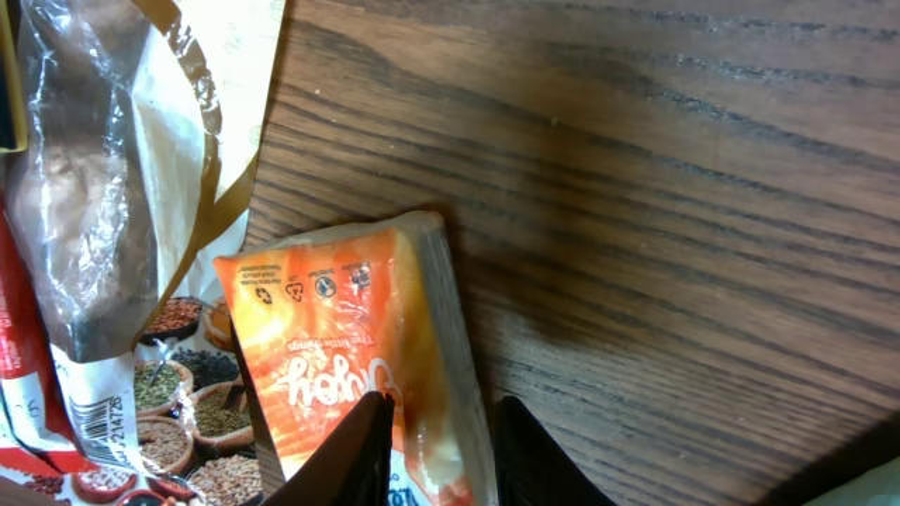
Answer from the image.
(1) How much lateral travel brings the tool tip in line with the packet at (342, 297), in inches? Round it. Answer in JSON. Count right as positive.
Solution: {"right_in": -1}
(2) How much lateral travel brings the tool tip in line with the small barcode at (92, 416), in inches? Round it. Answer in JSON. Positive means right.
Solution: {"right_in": -3}
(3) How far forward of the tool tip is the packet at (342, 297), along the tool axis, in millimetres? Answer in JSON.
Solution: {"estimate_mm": 13}
